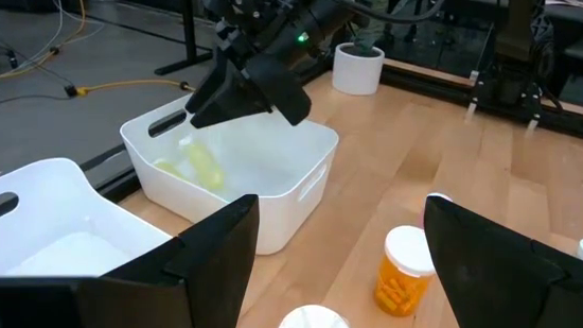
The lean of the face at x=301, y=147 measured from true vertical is 0 deg.
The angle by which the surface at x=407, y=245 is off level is 5 deg.
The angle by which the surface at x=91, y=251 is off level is 2 deg.
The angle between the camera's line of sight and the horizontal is 36 deg.
